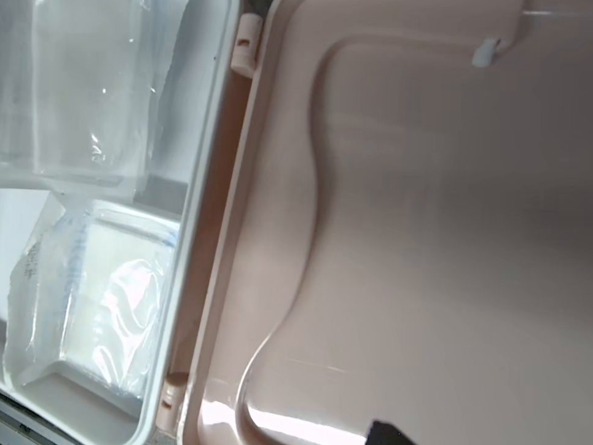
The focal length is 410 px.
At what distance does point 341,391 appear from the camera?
0.19m

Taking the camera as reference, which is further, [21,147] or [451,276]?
[451,276]

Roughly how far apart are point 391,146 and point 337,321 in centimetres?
7.1

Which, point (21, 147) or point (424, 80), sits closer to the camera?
point (21, 147)

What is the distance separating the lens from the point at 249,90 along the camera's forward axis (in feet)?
0.59

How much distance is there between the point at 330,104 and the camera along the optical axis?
0.18 metres

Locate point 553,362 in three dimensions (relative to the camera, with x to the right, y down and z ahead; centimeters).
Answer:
(8.5, 4.6, 18.1)

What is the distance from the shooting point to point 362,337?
188 millimetres

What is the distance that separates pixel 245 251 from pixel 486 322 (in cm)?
9.3

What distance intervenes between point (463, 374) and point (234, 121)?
0.419ft

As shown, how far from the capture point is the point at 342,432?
0.19 metres

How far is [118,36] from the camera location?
171 mm

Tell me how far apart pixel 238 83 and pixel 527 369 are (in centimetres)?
14.6

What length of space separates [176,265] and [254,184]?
4.8cm

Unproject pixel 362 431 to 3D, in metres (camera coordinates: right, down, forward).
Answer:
(0.025, 0.081, 0.190)

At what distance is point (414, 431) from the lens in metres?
0.19

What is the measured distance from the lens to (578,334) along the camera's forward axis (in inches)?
7.08

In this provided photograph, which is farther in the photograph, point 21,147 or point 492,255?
point 492,255

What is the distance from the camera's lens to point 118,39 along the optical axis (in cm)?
17.2

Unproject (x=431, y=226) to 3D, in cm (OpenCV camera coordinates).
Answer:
(4.9, 0.1, 18.5)

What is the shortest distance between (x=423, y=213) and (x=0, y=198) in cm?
23.2
